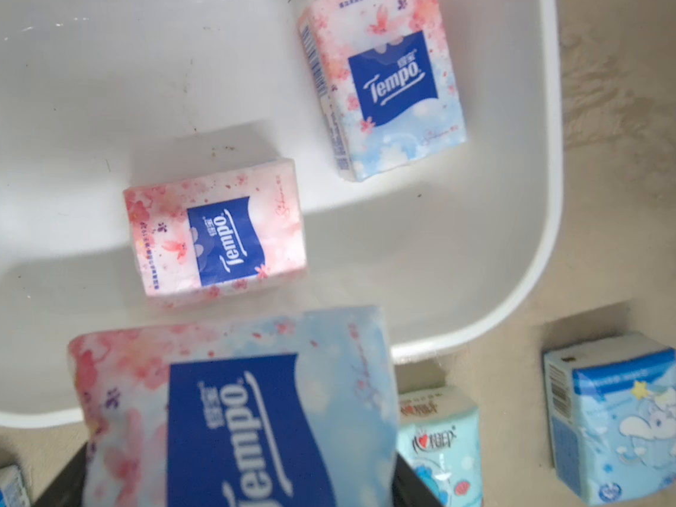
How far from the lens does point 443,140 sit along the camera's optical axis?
7.16 inches

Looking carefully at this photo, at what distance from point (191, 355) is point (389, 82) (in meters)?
0.132

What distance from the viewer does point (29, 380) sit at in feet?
0.451

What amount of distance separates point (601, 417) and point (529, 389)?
31 mm

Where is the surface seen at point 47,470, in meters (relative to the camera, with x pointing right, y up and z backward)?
(-0.151, -0.108, -0.184)

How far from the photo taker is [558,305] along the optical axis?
257mm

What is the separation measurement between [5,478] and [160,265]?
0.136m

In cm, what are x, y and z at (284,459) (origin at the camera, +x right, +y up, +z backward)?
(-1.1, -3.8, -8.0)

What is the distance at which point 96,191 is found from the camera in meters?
0.164

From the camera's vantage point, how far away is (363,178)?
17.8 cm

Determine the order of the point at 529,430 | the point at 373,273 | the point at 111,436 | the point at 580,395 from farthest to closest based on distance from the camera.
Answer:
1. the point at 529,430
2. the point at 580,395
3. the point at 373,273
4. the point at 111,436

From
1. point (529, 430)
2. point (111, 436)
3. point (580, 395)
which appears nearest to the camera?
point (111, 436)

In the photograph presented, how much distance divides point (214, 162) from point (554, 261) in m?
0.189

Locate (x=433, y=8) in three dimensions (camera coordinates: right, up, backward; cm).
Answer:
(3.7, 9.3, -17.1)

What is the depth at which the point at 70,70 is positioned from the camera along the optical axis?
0.496 ft

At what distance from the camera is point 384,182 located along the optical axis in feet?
0.679

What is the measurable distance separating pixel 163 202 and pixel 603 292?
0.794ft

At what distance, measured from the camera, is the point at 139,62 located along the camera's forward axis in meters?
0.160

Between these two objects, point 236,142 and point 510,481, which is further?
point 510,481

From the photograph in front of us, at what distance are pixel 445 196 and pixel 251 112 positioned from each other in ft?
0.333

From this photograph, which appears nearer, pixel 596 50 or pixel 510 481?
pixel 596 50

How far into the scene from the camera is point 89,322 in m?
0.175

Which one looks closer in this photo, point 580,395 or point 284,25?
point 284,25
